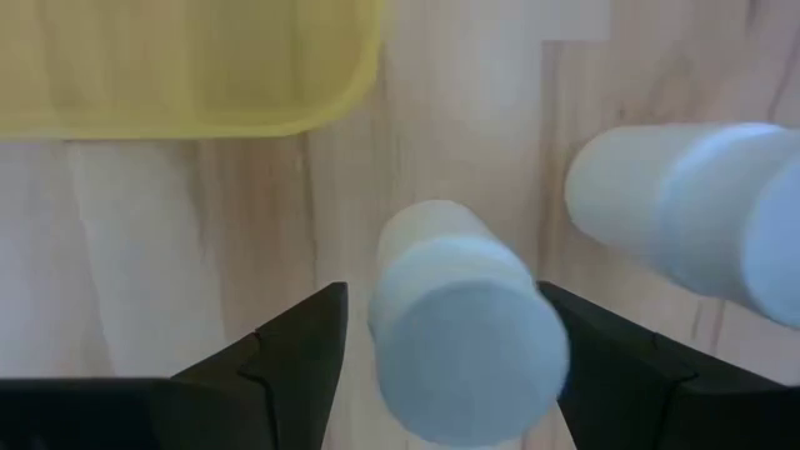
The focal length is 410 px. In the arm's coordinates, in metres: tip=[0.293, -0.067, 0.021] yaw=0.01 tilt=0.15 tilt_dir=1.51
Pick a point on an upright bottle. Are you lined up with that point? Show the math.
Upright bottle: at (469, 328)
Spot straight below the gripper: (441, 297)
Error right in the image: about 0.001 m
Error up in the image: about 0.008 m (as if seen from straight overhead; perspective puts the point's pixel below the landing spot)
Image right, in the arm's axes = (cos(yaw), sin(yaw)) = (cos(0.01), sin(0.01)) = (1.000, 0.010)
Image up, in the arm's axes = (-sin(yaw), cos(yaw)) = (-0.010, 1.000)
Move = error right * image right + error up * image up = 0.001 * (1.000, 0.010) + 0.008 * (-0.010, 1.000) = (0.001, 0.008) m
New position = tip + move = (0.293, -0.067) + (0.001, 0.008) = (0.294, -0.059) m
Distance to move = sqrt(0.001^2 + 0.008^2) = 0.008 m
Lined up (within 0.02 m)? 0.008 < 0.02, so yes
